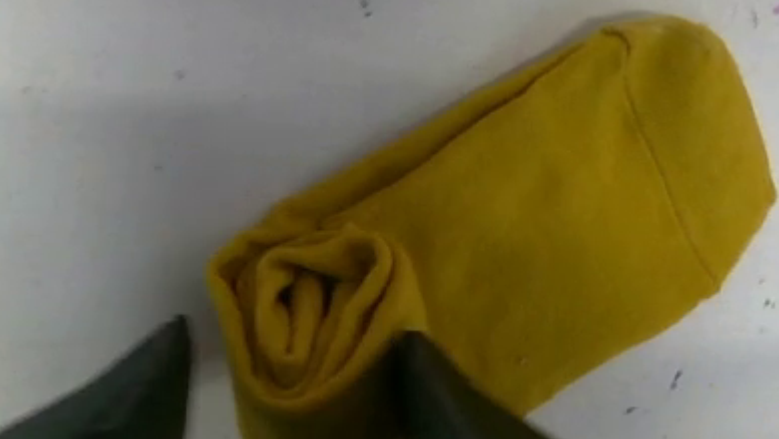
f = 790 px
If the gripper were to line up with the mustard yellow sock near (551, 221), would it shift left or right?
right

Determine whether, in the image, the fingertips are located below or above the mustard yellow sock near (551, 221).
below

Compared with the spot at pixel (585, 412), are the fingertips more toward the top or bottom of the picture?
top

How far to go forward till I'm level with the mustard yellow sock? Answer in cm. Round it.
3

